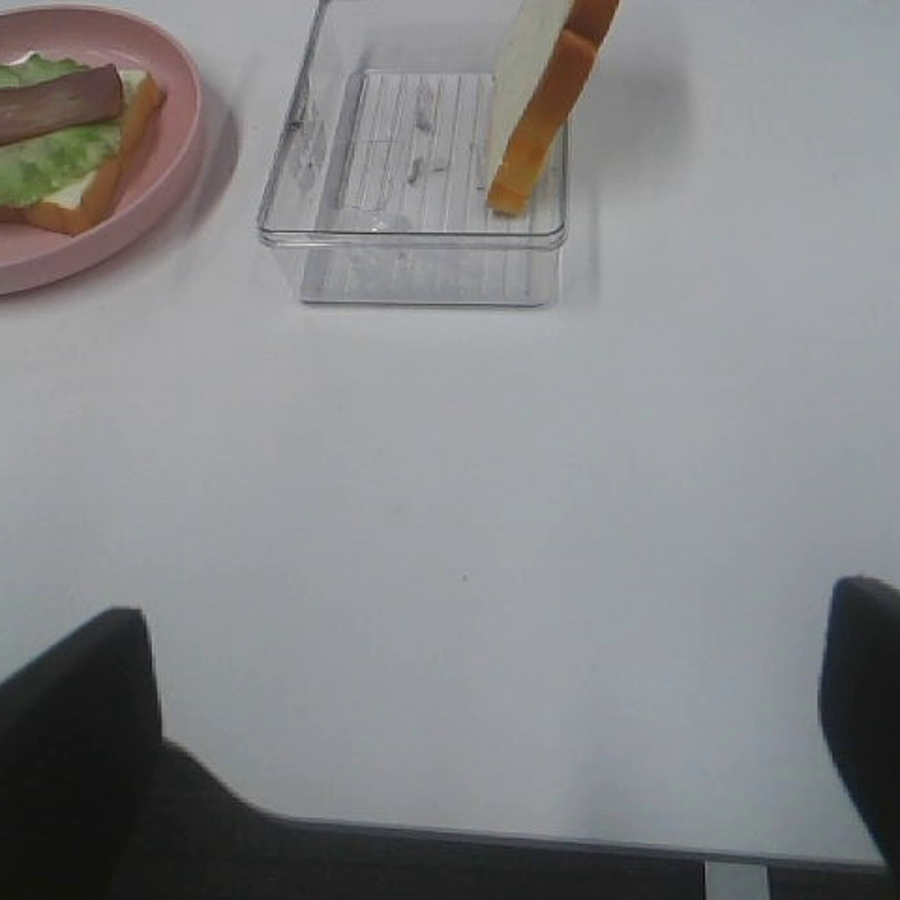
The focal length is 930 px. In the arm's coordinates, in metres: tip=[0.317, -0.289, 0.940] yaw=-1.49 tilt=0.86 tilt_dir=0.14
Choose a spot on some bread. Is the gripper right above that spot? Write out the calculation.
Bread: pixel (554, 42)
Going straight down, the gripper lands at: (496, 817)
Error right in the picture ≈ 0.028 m
Error up in the picture ≈ 0.284 m
Picture right, in the arm's axes = (cos(yaw), sin(yaw)) = (cos(-1.49), sin(-1.49)) = (0.081, -0.997)
Picture up, in the arm's axes = (-sin(yaw), cos(yaw)) = (0.997, 0.081)
Move = error right · picture right + error up · picture up = 0.028 · (0.081, -0.997) + 0.284 · (0.997, 0.081) = (0.285, -0.005) m
Goal = tip + move = (0.317, -0.289) + (0.285, -0.005) = (0.602, -0.294) m
Distance to move = √(0.285² + (-0.005)²) = 0.285 m
Lined up (within 0.02 m)? 0.285 ≥ 0.02, so no
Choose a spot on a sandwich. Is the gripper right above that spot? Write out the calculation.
Sandwich: pixel (29, 141)
Going straight down, the gripper lands at: (496, 817)
Error right in the picture ≈ -0.220 m
Error up in the picture ≈ 0.303 m
Picture right, in the arm's axes = (cos(yaw), sin(yaw)) = (cos(-1.49), sin(-1.49)) = (0.081, -0.997)
Picture up, in the arm's axes = (-sin(yaw), cos(yaw)) = (0.997, 0.081)
Move = error right · picture right + error up · picture up = -0.220 · (0.081, -0.997) + 0.303 · (0.997, 0.081) = (0.284, 0.244) m
Goal = tip + move = (0.317, -0.289) + (0.284, 0.244) = (0.601, -0.045) m
Distance to move = √(0.284² + 0.244²) = 0.374 m
Lined up (within 0.02 m)? 0.374 ≥ 0.02, so no
